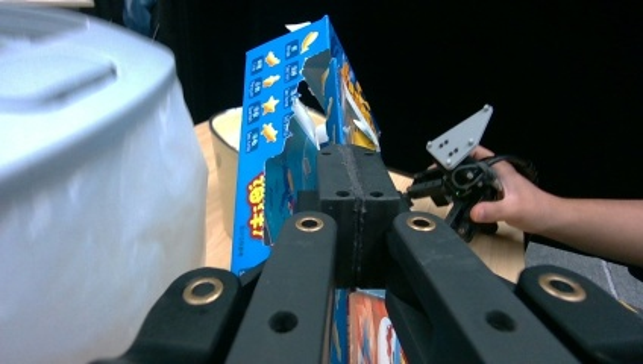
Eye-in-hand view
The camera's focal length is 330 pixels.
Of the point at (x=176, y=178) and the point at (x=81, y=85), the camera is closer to the point at (x=81, y=85).
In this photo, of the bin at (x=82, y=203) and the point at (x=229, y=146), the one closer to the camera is the bin at (x=82, y=203).
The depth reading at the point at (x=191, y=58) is 58 in.
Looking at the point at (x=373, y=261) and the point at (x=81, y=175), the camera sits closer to the point at (x=81, y=175).
